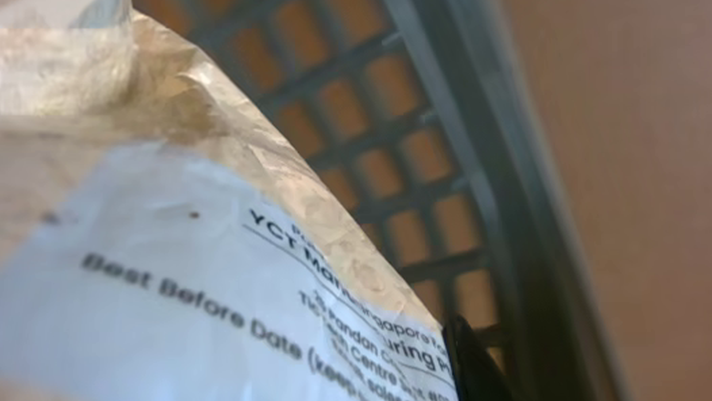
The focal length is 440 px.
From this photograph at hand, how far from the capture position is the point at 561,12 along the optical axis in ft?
1.311

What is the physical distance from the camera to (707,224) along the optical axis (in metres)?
0.493

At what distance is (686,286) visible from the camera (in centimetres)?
54.4

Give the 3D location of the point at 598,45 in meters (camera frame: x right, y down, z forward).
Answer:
(0.225, -0.144, 0.409)

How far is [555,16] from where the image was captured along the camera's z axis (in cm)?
40.2

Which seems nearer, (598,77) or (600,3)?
(600,3)

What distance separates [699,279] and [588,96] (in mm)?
283

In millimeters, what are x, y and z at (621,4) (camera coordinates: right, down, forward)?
(235, -173, 387)

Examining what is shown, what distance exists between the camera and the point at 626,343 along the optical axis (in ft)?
2.025

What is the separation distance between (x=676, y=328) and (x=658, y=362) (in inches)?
2.76

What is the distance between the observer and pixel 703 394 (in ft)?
2.117

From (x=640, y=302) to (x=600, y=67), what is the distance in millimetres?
326

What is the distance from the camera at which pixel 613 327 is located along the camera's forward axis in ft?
1.986

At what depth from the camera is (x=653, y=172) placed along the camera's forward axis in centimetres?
47.0

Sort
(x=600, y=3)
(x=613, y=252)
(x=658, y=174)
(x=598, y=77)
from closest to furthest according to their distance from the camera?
(x=600, y=3)
(x=598, y=77)
(x=658, y=174)
(x=613, y=252)

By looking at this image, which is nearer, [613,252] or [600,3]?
[600,3]

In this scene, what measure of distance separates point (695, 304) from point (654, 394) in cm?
19.2

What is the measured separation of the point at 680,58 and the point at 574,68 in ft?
0.290

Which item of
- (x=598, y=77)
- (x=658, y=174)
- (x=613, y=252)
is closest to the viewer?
(x=598, y=77)

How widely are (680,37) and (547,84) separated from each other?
113 millimetres

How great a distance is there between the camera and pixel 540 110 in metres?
0.454

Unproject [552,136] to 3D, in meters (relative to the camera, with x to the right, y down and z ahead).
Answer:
(0.208, -0.068, 0.468)
